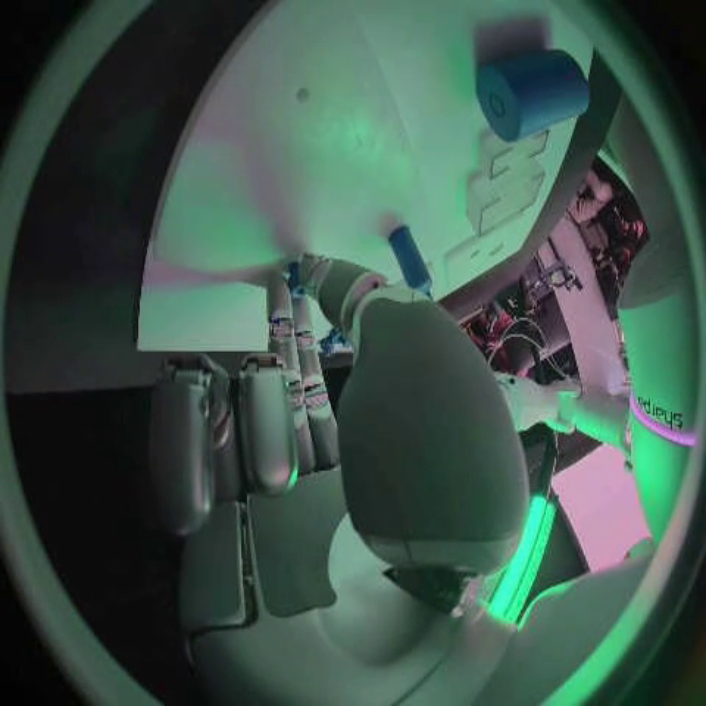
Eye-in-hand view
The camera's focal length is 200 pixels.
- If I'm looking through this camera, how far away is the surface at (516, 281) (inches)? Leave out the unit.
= 20.3
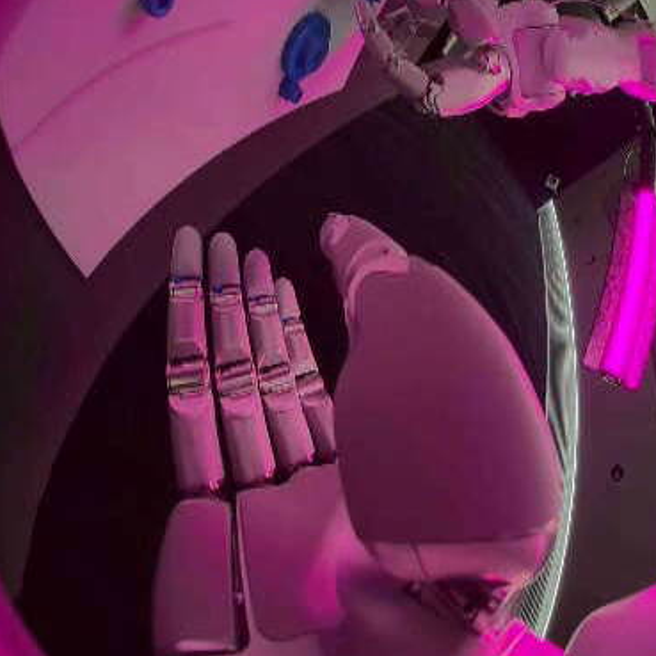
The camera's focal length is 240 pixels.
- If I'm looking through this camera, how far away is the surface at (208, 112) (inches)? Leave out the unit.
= 5.9
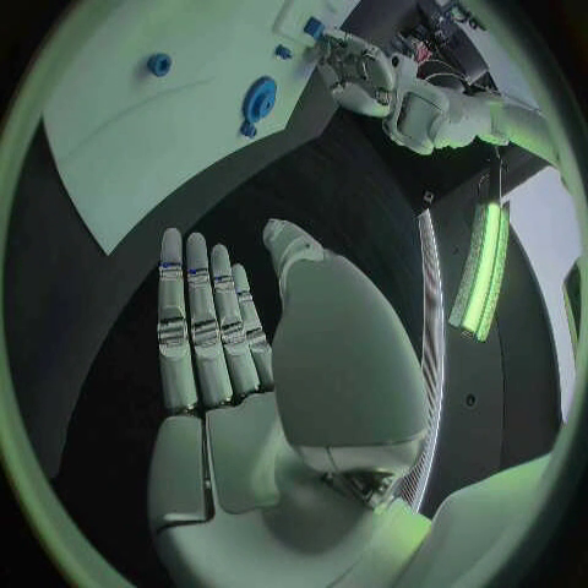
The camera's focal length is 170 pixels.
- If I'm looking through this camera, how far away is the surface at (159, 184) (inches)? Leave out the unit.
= 5.2
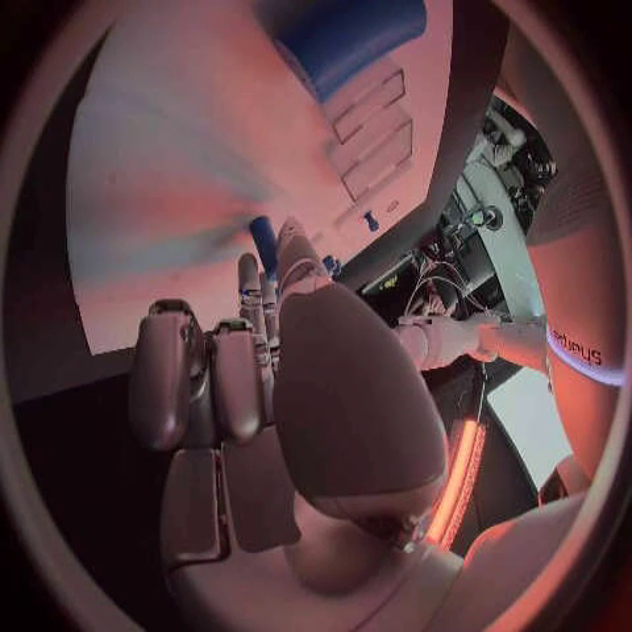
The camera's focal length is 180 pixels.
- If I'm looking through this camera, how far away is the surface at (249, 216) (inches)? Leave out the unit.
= 4.7
